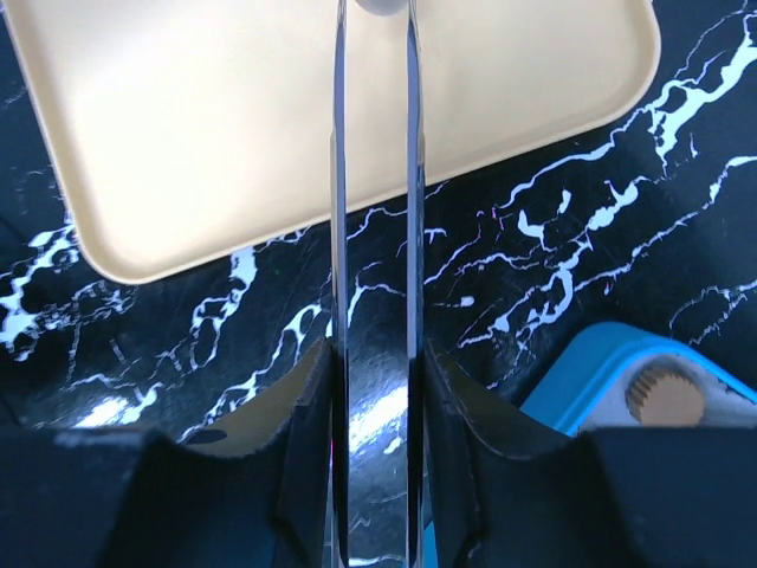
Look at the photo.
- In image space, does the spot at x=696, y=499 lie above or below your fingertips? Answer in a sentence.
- In the photo, the spot at x=696, y=499 is below the fingertips.
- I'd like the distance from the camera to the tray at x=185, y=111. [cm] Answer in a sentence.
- The z-distance from the camera to the tray at x=185, y=111 is 25.0 cm.
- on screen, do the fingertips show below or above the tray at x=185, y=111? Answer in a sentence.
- The fingertips appear below the tray at x=185, y=111 in the picture.
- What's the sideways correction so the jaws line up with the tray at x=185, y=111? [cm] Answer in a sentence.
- The left-right offset of the tray at x=185, y=111 with respect to the end effector is 10.5 cm to the left.
